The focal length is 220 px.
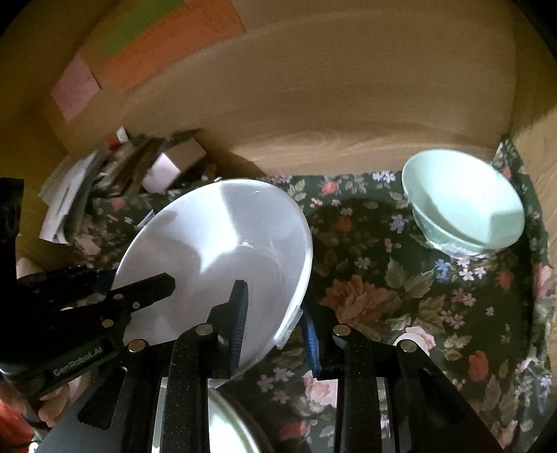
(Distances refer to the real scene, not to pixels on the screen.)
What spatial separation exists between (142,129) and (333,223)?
0.995 ft

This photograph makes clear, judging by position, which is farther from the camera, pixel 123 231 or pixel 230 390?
pixel 123 231

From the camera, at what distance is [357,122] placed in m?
0.22

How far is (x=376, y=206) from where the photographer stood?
0.24 m

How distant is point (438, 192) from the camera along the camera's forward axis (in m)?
0.21

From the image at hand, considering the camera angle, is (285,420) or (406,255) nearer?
(285,420)

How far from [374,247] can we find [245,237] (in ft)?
0.40

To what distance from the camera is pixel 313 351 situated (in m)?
0.07

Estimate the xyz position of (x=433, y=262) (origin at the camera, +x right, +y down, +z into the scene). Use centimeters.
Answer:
(14.3, 3.2, 16.8)

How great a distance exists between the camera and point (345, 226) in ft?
0.75

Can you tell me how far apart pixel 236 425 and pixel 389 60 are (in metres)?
0.33

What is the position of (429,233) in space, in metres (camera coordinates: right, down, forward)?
(0.132, 0.005, 0.164)

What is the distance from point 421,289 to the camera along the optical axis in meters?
0.16

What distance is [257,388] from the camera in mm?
143

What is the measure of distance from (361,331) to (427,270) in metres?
0.08

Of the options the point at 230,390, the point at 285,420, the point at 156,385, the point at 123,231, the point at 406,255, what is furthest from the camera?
the point at 123,231

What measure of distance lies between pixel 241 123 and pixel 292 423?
309 mm

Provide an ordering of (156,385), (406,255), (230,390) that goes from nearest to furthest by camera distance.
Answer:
(156,385) < (230,390) < (406,255)

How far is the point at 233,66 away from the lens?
193 mm

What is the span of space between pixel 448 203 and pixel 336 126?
0.16m

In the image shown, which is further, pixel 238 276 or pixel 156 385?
pixel 238 276

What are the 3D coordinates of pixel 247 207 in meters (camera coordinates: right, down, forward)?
(-0.023, -0.014, 0.161)

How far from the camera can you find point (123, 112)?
9.67 inches
